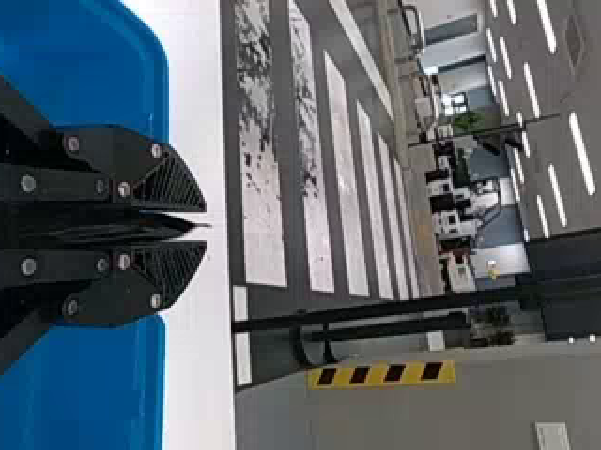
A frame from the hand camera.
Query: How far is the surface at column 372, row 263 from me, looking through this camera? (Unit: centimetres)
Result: Approximately 400 cm.
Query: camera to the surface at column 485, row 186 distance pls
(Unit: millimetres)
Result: The surface at column 485, row 186 sits about 9982 mm away.
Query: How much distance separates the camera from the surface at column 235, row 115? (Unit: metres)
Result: Roughly 2.07 m.
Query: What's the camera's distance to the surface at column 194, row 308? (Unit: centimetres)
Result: Close to 40 cm.
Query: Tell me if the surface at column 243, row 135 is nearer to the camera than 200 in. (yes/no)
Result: yes
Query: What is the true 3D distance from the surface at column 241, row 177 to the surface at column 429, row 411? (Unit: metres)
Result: 1.48 m
